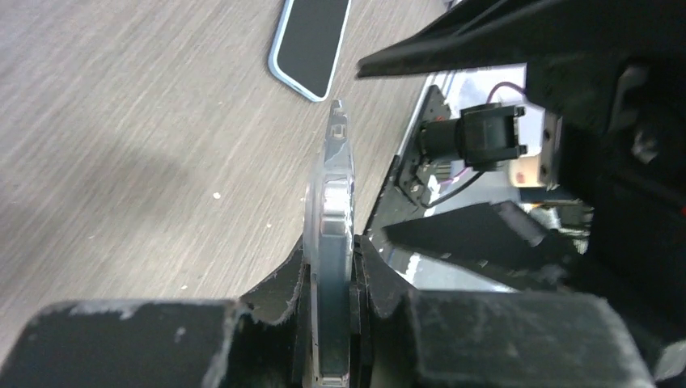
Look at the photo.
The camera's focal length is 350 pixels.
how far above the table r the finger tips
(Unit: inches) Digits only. 7.4
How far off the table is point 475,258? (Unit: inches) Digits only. 8.9
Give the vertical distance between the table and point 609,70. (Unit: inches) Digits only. 10.9
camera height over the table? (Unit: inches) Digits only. 11.5
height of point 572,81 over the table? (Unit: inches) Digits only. 10.4
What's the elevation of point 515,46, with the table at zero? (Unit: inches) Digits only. 10.1
